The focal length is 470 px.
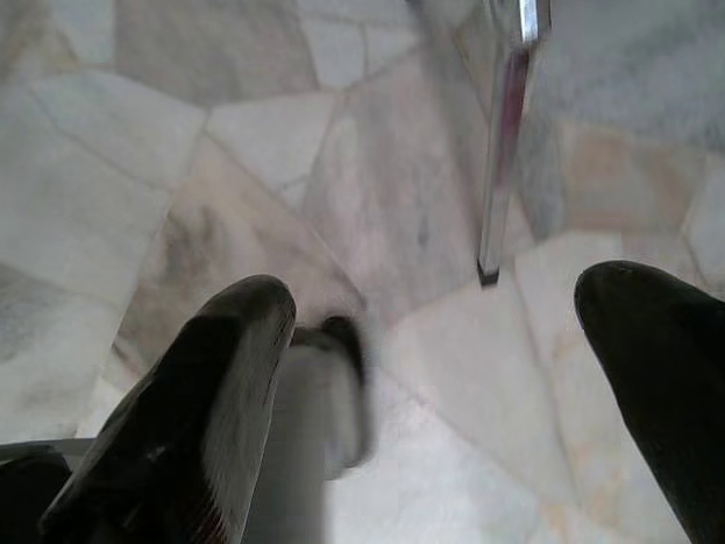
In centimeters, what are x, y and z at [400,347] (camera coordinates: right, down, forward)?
(5.2, 10.3, 64.2)

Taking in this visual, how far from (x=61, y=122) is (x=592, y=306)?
0.797m

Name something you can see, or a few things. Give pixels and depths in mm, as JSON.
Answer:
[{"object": "shiny metal leg", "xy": [507, 146], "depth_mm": 399}]

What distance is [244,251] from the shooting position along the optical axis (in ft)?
2.140

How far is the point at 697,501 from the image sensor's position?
2.63 inches

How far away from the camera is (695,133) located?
638 mm

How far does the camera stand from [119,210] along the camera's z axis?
0.663m

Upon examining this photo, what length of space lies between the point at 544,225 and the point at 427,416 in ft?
0.997

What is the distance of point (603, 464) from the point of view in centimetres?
63.2

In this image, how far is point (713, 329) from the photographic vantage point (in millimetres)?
67

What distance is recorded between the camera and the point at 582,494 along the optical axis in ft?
2.076

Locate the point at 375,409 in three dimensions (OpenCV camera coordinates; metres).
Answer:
(0.017, 0.187, 0.642)

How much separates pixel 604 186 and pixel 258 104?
490 mm

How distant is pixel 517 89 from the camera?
343 mm

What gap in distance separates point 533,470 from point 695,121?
1.713ft
